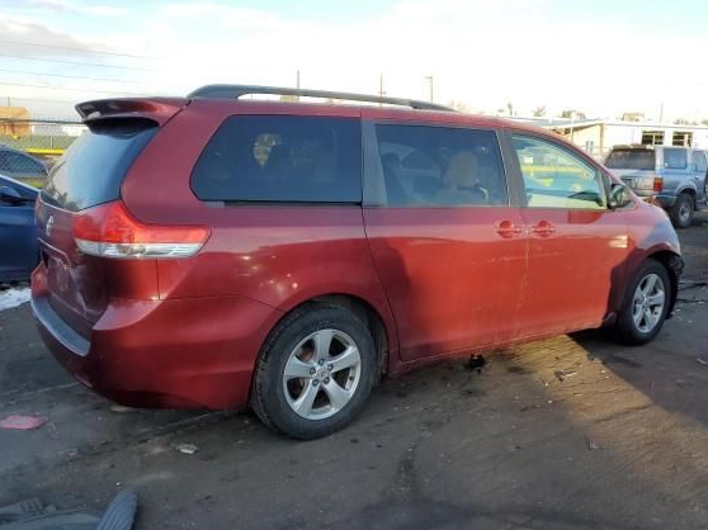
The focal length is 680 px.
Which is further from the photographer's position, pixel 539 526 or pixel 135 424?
pixel 135 424

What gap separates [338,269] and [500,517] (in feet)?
4.81

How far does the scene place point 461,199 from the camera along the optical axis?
14.0 feet

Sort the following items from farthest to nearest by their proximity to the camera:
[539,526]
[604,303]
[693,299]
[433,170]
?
[693,299] → [604,303] → [433,170] → [539,526]

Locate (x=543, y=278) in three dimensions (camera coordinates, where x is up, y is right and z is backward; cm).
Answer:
(-9, 130, -465)

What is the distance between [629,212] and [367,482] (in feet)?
10.7

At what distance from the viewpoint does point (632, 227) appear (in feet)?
17.4

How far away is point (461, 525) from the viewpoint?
117 inches

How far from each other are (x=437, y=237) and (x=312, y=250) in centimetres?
87

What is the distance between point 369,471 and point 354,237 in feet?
4.04

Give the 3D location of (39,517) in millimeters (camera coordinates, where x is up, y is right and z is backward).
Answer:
(-1103, -1368, -2931)

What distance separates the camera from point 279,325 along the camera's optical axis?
11.6 feet

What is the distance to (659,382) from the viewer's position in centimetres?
480

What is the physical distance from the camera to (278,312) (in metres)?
3.46

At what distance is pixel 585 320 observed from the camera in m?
5.10

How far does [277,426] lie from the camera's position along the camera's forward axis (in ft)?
12.0

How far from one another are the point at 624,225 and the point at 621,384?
50.2 inches

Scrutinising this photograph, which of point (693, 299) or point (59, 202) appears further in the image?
point (693, 299)

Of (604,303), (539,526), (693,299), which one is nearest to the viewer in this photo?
(539,526)

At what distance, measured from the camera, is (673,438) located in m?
3.88

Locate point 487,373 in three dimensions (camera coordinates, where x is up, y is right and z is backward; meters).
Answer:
(-0.79, 0.97, -4.90)

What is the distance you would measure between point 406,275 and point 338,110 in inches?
40.4

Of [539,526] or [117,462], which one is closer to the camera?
[539,526]
